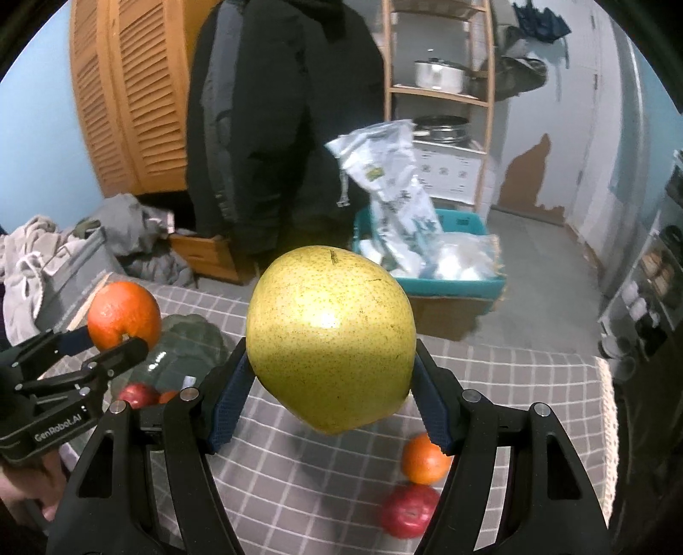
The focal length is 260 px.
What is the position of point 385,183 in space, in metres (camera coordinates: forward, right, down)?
(0.507, 0.112, -0.190)

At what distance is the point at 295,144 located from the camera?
0.53 metres

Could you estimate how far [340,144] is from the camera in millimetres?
466

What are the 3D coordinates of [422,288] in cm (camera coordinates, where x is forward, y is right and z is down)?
(51.7, 18.9, 2.6)

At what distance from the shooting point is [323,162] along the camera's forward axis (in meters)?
0.56

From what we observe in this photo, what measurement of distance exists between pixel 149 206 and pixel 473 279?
3.858 feet

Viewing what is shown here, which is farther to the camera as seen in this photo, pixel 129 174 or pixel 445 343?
pixel 129 174

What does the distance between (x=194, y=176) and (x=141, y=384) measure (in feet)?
1.77

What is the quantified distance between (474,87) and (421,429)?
913mm

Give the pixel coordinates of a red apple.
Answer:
[408, 510]

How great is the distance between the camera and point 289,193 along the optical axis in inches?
25.38

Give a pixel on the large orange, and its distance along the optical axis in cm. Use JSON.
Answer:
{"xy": [124, 314], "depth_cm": 13.5}

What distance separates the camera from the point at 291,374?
0.280 ft

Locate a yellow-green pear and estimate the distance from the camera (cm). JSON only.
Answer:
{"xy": [331, 337], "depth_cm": 8.3}

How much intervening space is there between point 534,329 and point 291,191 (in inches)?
38.64

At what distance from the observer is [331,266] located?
9.6cm

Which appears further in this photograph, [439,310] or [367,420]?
[439,310]

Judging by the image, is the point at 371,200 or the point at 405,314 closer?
the point at 405,314

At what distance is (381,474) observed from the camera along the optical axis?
0.831 feet

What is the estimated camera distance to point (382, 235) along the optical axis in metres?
0.57
